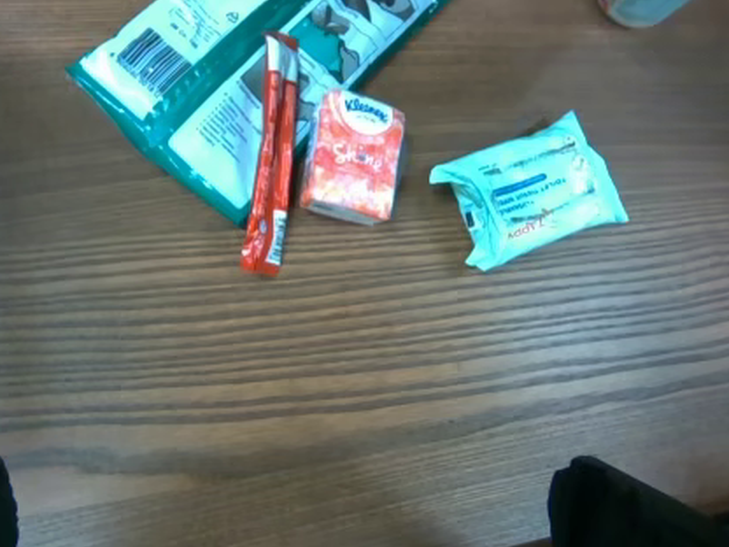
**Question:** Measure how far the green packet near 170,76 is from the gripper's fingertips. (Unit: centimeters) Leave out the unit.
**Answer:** 30.6

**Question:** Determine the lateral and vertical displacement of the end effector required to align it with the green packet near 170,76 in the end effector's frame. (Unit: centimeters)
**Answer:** 7.3 to the left, 3.4 up

